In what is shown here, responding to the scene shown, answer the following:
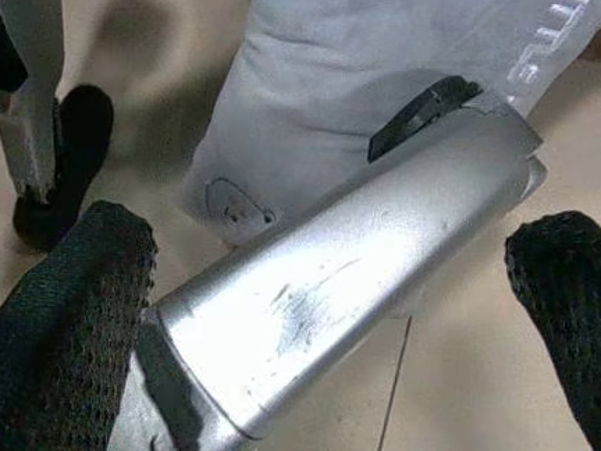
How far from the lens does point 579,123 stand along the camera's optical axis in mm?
589

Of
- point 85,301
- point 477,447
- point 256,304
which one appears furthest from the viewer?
point 477,447

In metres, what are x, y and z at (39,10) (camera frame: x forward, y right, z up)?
(0.409, -0.197, 0.162)

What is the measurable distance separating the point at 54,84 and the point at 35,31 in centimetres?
7.8

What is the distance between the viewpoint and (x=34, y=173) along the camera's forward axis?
0.524 m

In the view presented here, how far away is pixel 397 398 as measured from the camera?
567 mm

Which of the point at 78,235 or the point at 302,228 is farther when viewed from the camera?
the point at 302,228

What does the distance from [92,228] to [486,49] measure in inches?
11.66

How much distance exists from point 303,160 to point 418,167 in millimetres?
190

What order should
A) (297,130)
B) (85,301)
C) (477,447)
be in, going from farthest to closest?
(477,447), (297,130), (85,301)

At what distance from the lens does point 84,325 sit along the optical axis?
0.071 metres

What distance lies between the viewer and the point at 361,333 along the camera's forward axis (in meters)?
0.204

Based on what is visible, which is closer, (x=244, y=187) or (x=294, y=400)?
(x=294, y=400)

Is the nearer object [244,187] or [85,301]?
[85,301]

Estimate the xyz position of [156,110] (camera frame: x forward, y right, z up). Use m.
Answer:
(0.633, -0.166, 0.132)

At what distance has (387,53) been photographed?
0.346 meters

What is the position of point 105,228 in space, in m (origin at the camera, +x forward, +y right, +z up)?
(0.089, -0.031, 0.000)

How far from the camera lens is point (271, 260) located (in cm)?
20.0

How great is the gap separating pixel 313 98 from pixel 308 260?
20.3 centimetres

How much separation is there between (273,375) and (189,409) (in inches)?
1.20

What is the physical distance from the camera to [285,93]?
38.6cm

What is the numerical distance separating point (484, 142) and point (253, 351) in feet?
0.442

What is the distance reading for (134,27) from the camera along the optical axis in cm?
64.4
